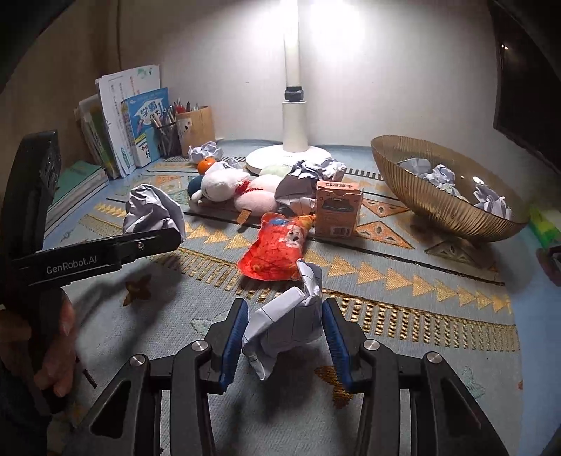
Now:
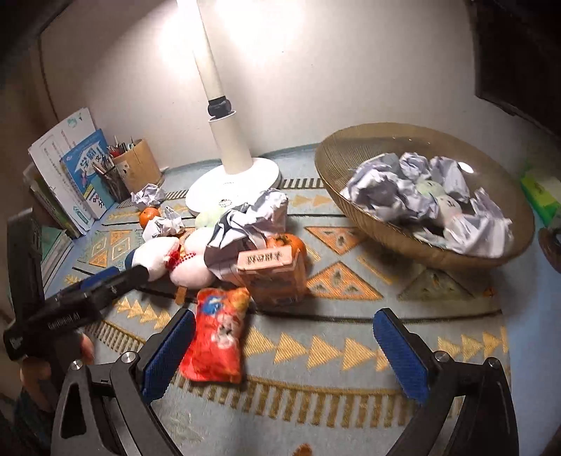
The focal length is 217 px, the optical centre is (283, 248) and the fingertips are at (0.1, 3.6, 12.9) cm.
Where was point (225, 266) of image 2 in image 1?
[294, 197]
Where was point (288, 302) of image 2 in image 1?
[342, 234]
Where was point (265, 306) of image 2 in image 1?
[321, 236]
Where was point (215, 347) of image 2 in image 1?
[283, 246]
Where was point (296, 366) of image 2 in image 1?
[347, 281]
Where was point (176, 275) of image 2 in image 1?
[243, 200]
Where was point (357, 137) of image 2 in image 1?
[400, 144]
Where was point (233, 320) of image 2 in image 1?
[300, 231]
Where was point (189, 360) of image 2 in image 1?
[247, 261]
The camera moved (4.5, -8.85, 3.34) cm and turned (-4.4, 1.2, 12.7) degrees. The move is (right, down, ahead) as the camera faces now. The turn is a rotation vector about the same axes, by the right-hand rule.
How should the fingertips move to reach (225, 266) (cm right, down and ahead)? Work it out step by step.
In image 1: (294, 197)
Lens distortion: small
Corrected for the turn = (294, 197) rotated by (4.4, -1.2, -12.7) degrees = (276, 179)
Parallax in y = 179 - 266 = -87 px
Pixels from centre = 179 - 248 = -69 px
Depth = (focal length * move down - pixels from centre * move ahead) / parallax = (217 * (-8.85) - (-69) * 3.34) / (-87) = (-1920.45 - (-230.46)) / (-87) = -1689.99 / (-87) = 19.4 cm
Right of the camera = (x - centre x) * depth / focal length = (225 - 283) * 19.4 / 217 = -5.2 cm
Down from the camera = (y - centre y) * depth / focal length = (266 - 248) * 19.4 / 217 = 1.6 cm
Offset = (right, down, depth) - fingertips = (-5.2, 1.6, 19.4) - (0.1, 3.6, 12.9) = (-5.3, -2.0, 6.5) cm
Would the fingertips close on that exact spot? no
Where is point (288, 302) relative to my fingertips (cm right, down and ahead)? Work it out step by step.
In image 1: (342, 234)
Lens distortion: small
Corrected for the turn = (342, 234) rotated by (4.4, -1.2, -12.7) degrees = (331, 205)
Parallax in y = 205 - 302 = -97 px
Pixels from centre = 205 - 248 = -43 px
Depth = (focal length * move down - pixels from centre * move ahead) / parallax = (217 * (-8.85) - (-43) * 3.34) / (-97) = (-1920.45 - (-143.62)) / (-97) = -1776.83 / (-97) = 18.3 cm
Right of the camera = (x - centre x) * depth / focal length = (288 - 283) * 18.3 / 217 = 0.4 cm
Down from the camera = (y - centre y) * depth / focal length = (302 - 248) * 18.3 / 217 = 4.6 cm
Offset = (right, down, depth) - fingertips = (0.4, 4.6, 18.3) - (0.1, 3.6, 12.9) = (0.3, 1.0, 5.4) cm
Would the fingertips close on that exact spot? no
